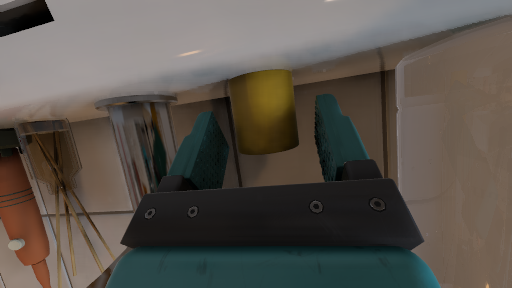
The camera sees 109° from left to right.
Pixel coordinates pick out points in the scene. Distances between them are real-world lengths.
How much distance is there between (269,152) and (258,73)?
4.4cm

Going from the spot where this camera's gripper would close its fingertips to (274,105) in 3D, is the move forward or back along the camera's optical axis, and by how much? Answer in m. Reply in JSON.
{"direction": "back", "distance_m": 0.027}

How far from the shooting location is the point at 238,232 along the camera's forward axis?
60 millimetres

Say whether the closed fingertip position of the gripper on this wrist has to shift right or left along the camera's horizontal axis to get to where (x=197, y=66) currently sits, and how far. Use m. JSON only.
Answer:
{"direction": "left", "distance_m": 0.033}

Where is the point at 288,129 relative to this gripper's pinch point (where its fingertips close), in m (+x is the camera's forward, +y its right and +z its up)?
(-0.022, 0.012, -0.005)

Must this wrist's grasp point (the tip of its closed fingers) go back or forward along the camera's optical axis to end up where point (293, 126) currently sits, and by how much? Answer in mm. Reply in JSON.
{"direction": "back", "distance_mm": 18}

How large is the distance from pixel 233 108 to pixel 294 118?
3.8 centimetres

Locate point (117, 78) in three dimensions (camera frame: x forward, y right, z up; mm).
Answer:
(87, -64, 30)

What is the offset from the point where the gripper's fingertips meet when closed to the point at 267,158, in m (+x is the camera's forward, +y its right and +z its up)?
(0.071, 0.005, -0.029)

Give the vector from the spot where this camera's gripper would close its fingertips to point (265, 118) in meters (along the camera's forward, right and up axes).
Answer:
(-0.027, -0.002, 0.001)

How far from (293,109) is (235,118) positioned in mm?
36

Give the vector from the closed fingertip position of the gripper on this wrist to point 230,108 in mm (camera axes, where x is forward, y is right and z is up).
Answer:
(69, -34, 25)

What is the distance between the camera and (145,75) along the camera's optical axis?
85 millimetres

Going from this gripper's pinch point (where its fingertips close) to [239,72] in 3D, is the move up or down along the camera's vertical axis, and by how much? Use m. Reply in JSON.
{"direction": "up", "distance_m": 0.024}

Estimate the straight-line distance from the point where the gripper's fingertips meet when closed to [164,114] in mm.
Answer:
77

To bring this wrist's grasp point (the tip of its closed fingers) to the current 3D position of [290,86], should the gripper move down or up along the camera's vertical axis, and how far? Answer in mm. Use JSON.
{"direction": "up", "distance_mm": 21}

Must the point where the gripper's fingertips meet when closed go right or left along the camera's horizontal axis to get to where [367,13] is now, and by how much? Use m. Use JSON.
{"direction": "right", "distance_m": 0.031}

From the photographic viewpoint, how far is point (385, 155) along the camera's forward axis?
0.182 meters

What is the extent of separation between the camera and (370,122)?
0.581 feet

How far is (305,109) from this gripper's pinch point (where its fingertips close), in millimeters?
72
